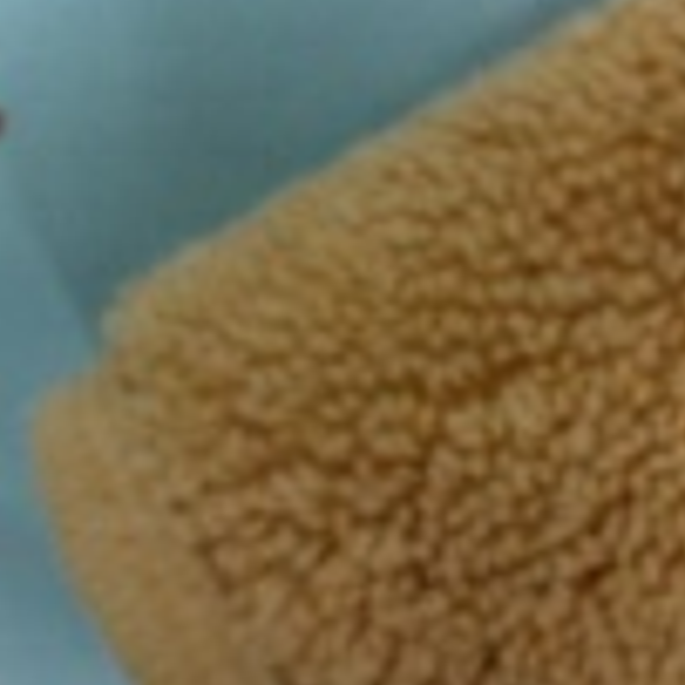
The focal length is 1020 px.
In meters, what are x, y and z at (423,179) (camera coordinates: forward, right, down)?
(0.064, 0.005, -0.010)

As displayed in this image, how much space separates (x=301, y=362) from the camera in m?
0.06

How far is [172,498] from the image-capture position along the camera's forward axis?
6.1 centimetres

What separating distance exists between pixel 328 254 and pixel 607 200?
0.056 feet

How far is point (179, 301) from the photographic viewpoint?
0.215 ft

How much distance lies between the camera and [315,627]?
6.0 centimetres

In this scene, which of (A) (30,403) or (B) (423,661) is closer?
(B) (423,661)

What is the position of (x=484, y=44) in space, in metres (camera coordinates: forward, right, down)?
(0.080, 0.011, -0.023)

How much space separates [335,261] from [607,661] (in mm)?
30

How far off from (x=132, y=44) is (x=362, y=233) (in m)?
0.03

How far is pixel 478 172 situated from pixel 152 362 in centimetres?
2.3

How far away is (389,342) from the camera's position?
6.0cm

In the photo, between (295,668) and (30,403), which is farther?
(30,403)

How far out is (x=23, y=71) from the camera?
0.08 metres

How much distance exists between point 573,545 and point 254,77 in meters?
0.04

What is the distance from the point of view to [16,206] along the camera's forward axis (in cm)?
8.3

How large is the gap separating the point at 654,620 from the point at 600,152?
29 millimetres

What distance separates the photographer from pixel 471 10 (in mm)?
79

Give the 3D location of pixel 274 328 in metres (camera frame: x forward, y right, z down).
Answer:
(0.062, -0.004, -0.001)

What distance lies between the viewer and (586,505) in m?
0.06

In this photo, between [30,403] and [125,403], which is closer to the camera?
[125,403]
